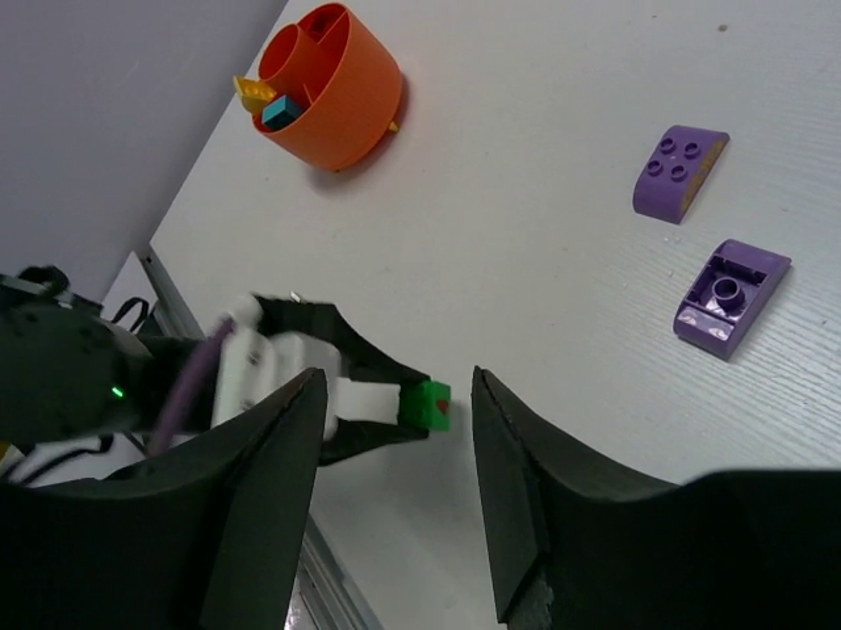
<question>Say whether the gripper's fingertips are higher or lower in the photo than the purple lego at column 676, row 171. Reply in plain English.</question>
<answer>In the photo, the gripper's fingertips appear lower than the purple lego at column 676, row 171.</answer>
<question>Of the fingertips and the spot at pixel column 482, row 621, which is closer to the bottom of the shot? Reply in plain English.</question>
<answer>The spot at pixel column 482, row 621 is nearer the bottom of the shot than the fingertips.</answer>
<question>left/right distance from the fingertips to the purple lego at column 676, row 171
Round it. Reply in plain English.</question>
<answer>Approximately 16 centimeters to the right.</answer>
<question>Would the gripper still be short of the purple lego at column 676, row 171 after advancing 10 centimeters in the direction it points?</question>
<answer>Yes</answer>
